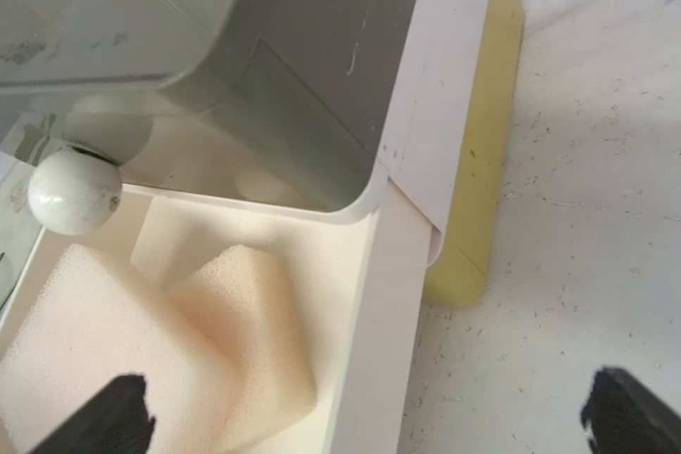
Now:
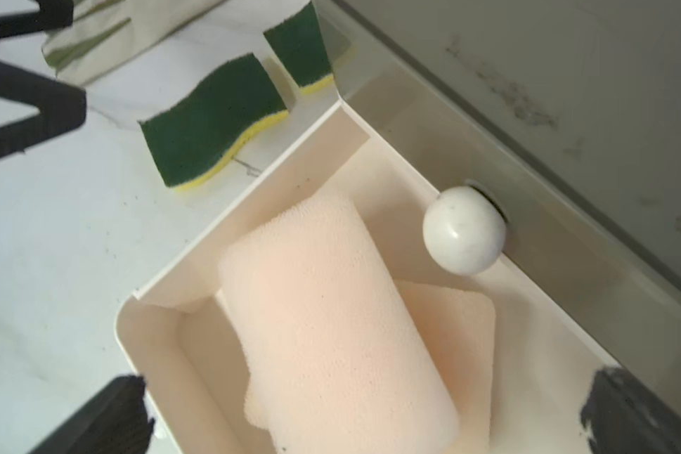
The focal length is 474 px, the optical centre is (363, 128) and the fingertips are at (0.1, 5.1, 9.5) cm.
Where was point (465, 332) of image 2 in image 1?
[227, 290]
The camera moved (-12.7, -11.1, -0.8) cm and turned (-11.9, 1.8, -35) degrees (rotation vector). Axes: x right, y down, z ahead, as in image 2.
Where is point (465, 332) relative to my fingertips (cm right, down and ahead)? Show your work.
Match in image 1: (227, 290)
Lens distortion: small
Corrected for the turn = (227, 290) rotated by (11.9, -1.8, 35) degrees = (177, 85)
Parallax in x = 177 - 465 = -288 px
Pixels from centre = 177 - 363 = -186 px
Depth = (focal length * move right - pixels from centre * move ahead) / parallax = (474 * (-12.7) - (-186) * (-0.8)) / (-288) = (-6019.8 - 148.8) / (-288) = -6168.6 / (-288) = 21.4 cm
Right of the camera: about 4.6 cm
Down from the camera: about 8.6 cm
From the fingertips = (right, down, depth) - fingertips = (4.6, 8.6, 21.4) - (0.1, 5.1, 9.5) = (4.5, 3.5, 11.9) cm
Between the fingers? no
